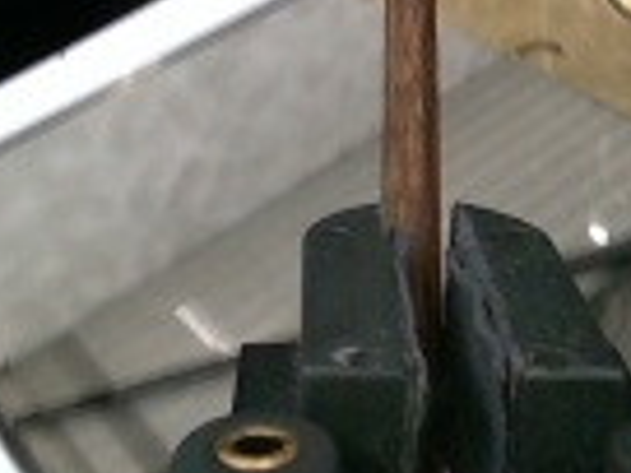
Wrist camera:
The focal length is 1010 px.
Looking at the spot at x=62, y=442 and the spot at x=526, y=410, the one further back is the spot at x=62, y=442.
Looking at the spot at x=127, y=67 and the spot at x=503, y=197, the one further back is the spot at x=127, y=67.
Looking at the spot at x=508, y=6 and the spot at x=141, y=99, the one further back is the spot at x=508, y=6.
